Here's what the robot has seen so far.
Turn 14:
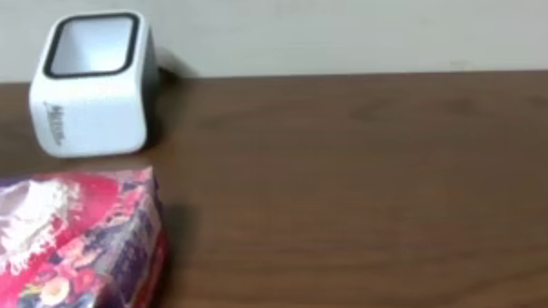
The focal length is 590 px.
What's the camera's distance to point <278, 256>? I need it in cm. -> 37.0
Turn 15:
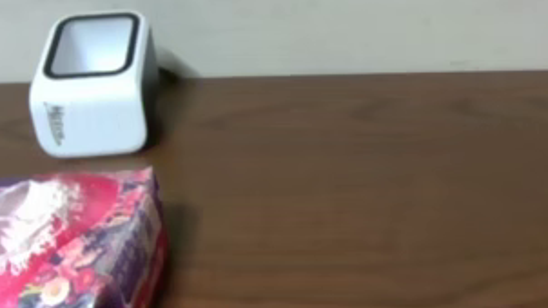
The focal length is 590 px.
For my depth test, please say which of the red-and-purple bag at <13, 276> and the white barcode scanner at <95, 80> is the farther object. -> white barcode scanner
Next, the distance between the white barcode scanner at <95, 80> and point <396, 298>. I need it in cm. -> 29.5
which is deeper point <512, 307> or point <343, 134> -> point <343, 134>
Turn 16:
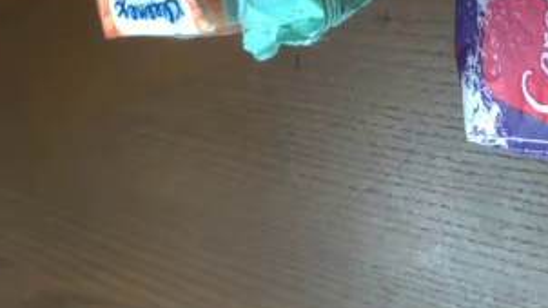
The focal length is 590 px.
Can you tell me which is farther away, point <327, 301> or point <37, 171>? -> point <37, 171>
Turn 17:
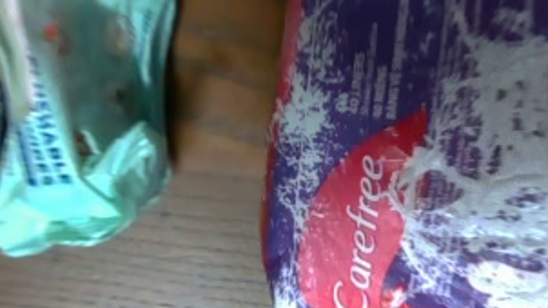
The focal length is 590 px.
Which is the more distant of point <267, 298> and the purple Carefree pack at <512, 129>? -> point <267, 298>
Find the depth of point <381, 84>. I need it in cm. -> 13.8
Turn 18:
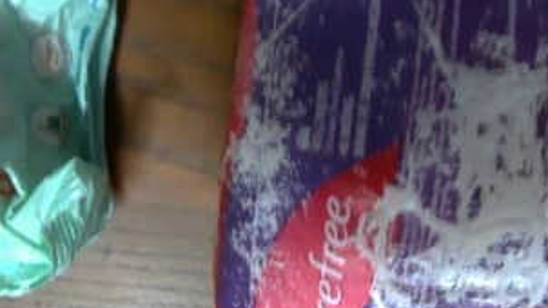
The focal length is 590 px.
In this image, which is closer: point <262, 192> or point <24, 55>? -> point <262, 192>
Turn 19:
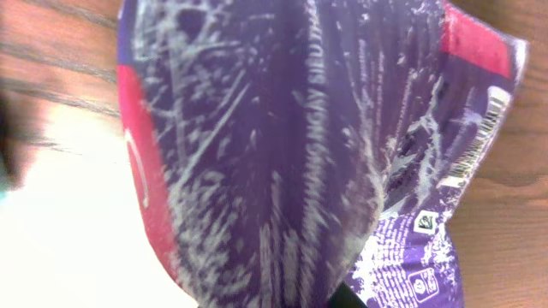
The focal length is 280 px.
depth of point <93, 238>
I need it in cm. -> 11.0
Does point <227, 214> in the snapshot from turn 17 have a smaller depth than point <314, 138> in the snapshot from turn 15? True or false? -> true
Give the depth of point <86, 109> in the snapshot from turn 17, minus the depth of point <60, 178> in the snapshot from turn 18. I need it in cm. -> 2.8
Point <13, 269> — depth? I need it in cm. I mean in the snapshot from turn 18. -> 14.2
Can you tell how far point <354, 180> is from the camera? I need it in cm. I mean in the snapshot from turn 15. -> 43.4
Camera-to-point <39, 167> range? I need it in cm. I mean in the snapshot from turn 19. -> 9.8
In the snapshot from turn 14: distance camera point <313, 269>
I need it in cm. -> 35.6
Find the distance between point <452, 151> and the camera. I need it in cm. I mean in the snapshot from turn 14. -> 45.6
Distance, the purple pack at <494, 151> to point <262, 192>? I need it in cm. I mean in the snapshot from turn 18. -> 5.0
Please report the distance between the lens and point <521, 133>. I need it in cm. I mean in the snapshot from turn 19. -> 18.1
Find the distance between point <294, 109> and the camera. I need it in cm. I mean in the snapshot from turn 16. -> 22.3
